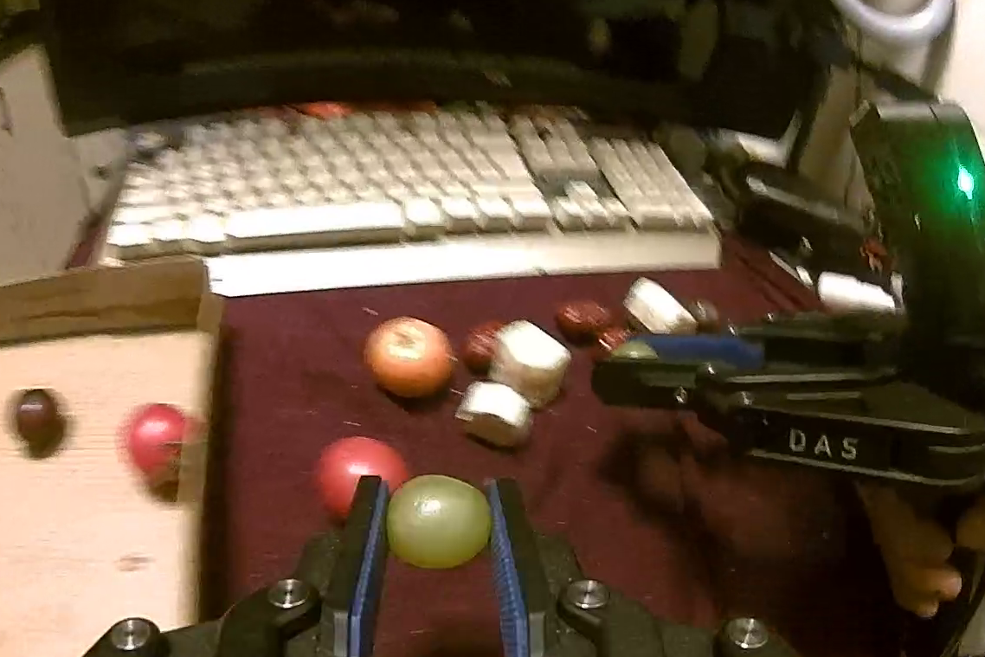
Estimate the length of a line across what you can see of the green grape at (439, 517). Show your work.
Real size: about 1.9 cm
Endpoints: (433, 569), (444, 475)
Size in pixels = sqrt((444 - 433)^2 + (569 - 475)^2) = 95 px
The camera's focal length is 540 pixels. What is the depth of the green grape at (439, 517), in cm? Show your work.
Depth = focal length * real size / size in pixels = 540 * 1.9 / 95 = 10.8 cm
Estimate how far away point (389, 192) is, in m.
0.31
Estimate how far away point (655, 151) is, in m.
0.39
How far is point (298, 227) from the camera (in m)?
0.28
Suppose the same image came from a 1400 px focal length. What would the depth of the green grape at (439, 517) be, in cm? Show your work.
Depth = focal length * real size / size in pixels = 1400 * 1.9 / 95 = 28.0 cm
